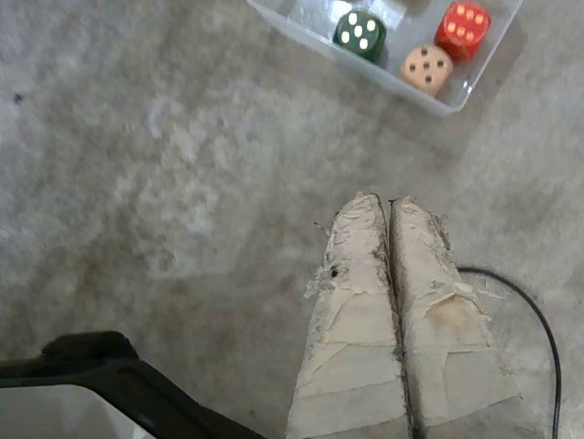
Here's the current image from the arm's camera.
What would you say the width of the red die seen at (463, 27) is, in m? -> 0.049 meters
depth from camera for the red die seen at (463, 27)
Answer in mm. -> 521 millimeters
